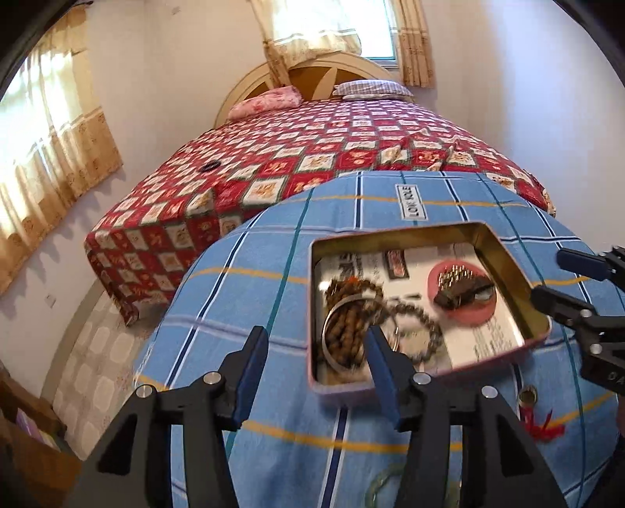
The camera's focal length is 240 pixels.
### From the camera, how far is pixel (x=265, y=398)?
Its depth is about 17.1 cm.

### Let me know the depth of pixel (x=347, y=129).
Somewhere near 78.5 cm.

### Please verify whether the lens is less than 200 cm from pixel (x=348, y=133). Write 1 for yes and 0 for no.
1

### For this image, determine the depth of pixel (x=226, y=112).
194.3 cm from the camera.

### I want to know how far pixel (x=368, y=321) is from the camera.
That's 20.5 cm.

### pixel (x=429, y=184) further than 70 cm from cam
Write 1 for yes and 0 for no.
0

